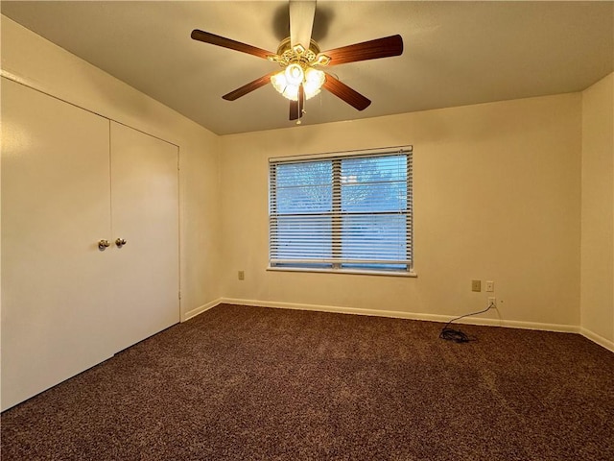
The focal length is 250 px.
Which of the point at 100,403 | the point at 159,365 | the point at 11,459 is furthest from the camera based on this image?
the point at 159,365

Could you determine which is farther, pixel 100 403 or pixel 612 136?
pixel 612 136

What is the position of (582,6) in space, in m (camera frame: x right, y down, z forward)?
(1.56, -1.27, 1.42)

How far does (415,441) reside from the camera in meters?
1.24

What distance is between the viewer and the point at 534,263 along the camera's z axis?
2518 millimetres

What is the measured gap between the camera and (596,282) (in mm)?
2242

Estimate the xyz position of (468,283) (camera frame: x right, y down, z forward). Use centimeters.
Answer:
(173, 57, 268)

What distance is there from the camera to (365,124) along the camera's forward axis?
295cm

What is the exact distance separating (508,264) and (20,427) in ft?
12.7

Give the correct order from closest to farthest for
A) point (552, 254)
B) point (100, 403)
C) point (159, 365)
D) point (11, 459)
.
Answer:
point (11, 459), point (100, 403), point (159, 365), point (552, 254)

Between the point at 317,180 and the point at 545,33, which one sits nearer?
the point at 545,33

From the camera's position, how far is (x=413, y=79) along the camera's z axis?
84.7 inches

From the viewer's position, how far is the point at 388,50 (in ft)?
4.32

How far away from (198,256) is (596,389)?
358 cm

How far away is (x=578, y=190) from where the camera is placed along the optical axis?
240 cm

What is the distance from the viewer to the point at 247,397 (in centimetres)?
156

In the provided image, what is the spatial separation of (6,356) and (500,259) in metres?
3.95

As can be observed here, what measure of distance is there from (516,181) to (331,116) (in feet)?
6.71

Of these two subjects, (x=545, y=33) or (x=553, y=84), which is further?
(x=553, y=84)

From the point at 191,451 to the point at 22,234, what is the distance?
5.27 feet

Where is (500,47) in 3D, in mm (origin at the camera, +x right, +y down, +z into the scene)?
(1353, -1280, 1759)

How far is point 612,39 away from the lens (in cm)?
168

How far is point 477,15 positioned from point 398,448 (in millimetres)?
2396
